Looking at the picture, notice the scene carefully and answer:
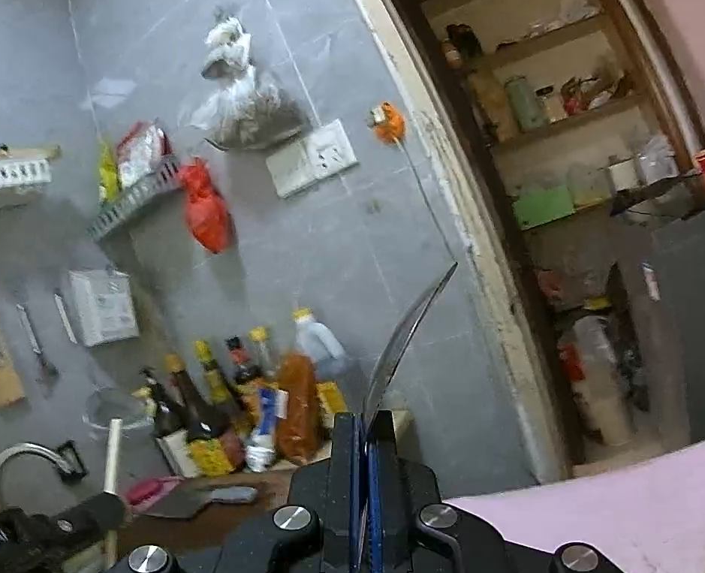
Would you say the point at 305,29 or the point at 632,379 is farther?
the point at 632,379

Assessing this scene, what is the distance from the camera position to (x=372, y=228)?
807 mm

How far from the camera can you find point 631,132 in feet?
5.54

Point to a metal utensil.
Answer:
(410, 327)

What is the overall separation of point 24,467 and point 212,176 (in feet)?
2.27

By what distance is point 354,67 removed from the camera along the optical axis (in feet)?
2.48

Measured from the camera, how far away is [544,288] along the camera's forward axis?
5.525ft

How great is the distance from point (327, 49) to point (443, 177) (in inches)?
12.56

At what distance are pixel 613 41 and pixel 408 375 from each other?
70.07 inches

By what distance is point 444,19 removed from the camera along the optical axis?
6.140 ft

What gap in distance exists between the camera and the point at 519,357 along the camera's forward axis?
761 mm

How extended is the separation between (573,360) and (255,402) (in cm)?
117.0

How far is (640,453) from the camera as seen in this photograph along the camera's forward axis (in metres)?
1.38

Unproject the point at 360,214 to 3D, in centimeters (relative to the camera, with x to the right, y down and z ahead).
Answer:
(1.3, -12.7, 81.0)

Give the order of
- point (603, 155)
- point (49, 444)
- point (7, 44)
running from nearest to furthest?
point (49, 444)
point (7, 44)
point (603, 155)

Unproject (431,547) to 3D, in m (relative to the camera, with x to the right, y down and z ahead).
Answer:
(0.014, 0.047, 0.073)

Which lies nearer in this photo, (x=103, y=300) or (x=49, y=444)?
(x=49, y=444)

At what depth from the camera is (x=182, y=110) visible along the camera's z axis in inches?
35.85
